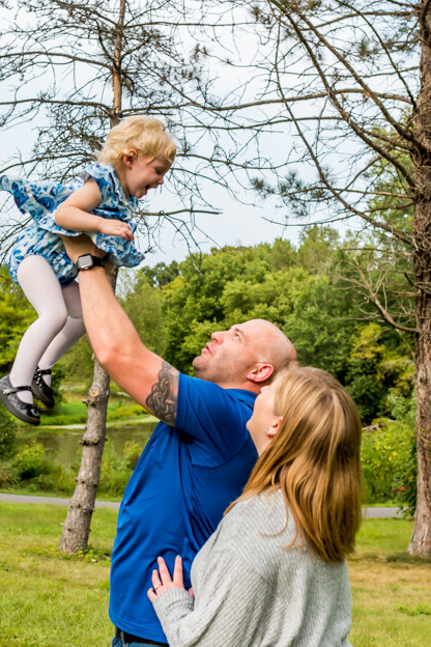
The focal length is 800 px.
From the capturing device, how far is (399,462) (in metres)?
13.3

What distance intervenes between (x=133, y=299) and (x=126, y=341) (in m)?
34.8

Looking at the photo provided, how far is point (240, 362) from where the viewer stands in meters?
2.19

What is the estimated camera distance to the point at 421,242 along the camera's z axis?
36.5 ft

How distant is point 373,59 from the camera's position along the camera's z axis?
33.4 ft

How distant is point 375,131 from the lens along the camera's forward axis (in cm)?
1069

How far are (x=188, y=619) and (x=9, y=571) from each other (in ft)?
25.0

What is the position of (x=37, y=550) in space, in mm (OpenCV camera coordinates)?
(-2311, 2931, 10550)

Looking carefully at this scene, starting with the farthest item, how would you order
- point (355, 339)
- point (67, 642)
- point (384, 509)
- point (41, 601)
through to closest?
point (355, 339) > point (384, 509) > point (41, 601) > point (67, 642)

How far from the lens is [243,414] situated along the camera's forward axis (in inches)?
80.4

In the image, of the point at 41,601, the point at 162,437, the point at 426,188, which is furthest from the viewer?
the point at 426,188

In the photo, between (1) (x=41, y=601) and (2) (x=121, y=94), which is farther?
(2) (x=121, y=94)

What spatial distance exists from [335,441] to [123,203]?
3.17 feet

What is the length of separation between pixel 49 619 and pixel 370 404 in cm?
2856

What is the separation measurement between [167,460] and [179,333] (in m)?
43.8

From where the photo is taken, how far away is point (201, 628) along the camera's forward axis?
5.39 ft

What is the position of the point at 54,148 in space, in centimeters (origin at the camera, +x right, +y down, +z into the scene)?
(-168, -182, 822)

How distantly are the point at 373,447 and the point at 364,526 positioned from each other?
205 inches

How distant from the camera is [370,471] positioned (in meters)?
22.0

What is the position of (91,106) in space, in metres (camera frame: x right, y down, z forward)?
(-1.40, -2.45, 8.89)

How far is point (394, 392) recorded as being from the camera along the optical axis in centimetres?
2938

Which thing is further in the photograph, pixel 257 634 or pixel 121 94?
pixel 121 94

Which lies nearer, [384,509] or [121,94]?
[121,94]
